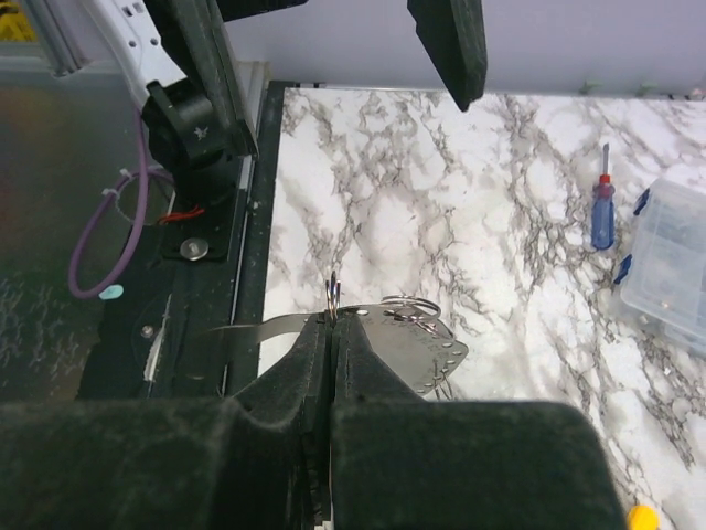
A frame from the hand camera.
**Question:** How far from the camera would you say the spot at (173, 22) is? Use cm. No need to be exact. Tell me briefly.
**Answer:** Close to 15 centimetres.

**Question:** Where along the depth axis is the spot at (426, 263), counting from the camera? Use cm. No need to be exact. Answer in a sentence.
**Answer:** It's 48 centimetres away.

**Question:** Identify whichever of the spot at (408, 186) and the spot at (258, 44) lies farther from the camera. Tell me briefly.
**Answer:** Probably the spot at (258, 44).

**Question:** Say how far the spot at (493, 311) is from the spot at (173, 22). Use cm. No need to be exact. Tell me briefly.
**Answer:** Approximately 39 centimetres.

